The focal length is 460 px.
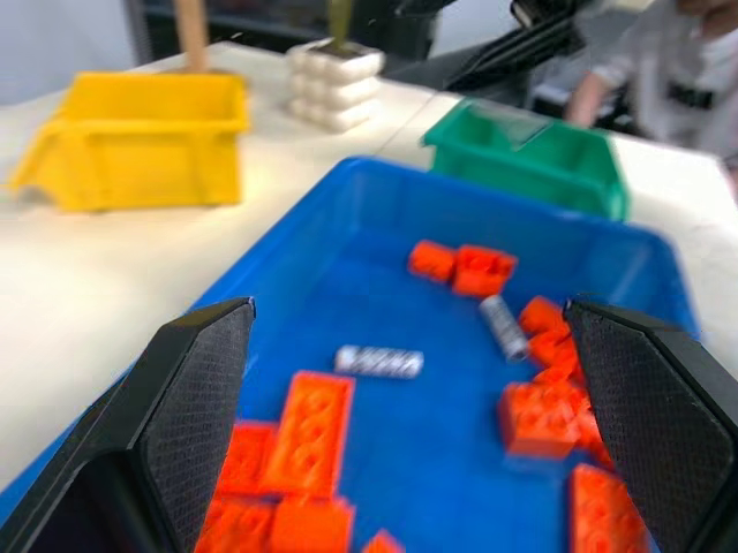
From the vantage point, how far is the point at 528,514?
0.203 meters

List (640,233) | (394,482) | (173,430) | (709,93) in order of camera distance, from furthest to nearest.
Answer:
(709,93), (640,233), (394,482), (173,430)

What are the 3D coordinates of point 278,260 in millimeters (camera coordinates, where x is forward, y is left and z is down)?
(253, 49, -10)

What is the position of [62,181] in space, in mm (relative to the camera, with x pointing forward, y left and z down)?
(339, 228, -73)

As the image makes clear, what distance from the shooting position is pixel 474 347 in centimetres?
28.0

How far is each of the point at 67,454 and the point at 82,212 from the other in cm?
36.3

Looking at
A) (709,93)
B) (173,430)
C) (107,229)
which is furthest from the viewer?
(709,93)

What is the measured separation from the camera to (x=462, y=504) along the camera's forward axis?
0.204 metres

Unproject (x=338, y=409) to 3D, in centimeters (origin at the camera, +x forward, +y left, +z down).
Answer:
(22.1, 1.4, 6.4)

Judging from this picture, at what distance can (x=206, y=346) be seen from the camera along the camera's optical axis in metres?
0.076

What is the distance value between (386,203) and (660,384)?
0.291 meters

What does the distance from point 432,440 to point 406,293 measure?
11.2 cm

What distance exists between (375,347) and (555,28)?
219mm

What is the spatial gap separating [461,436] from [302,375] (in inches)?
3.41

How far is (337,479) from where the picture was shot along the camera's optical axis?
20.6 centimetres

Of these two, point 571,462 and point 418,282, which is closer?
point 571,462

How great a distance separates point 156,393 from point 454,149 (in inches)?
12.48

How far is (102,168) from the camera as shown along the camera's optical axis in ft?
1.117

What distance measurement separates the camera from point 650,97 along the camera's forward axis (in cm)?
96.9

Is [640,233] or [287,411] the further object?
[640,233]

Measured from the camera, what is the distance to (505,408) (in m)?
0.233

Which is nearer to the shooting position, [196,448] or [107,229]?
[196,448]

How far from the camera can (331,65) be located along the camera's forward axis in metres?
0.502
